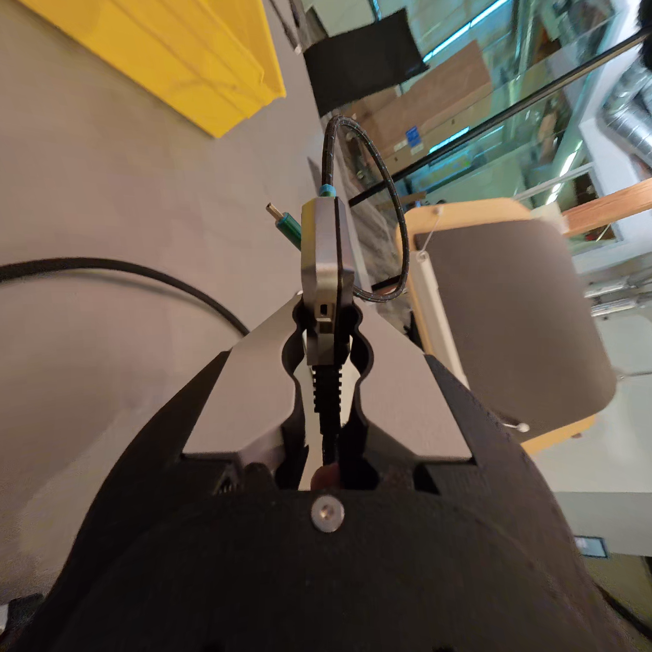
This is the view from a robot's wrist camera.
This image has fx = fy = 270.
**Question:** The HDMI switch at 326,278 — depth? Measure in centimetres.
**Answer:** Somewhere near 9.9 cm.

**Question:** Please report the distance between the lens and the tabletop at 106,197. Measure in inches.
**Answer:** 8.5 in, roughly.

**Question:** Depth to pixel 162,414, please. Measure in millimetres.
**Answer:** About 72 mm from the camera.

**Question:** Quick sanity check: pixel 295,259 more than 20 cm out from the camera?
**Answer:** Yes.

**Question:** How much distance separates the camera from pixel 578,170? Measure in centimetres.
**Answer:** That's 313.4 cm.

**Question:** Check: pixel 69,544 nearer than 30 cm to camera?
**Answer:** Yes.

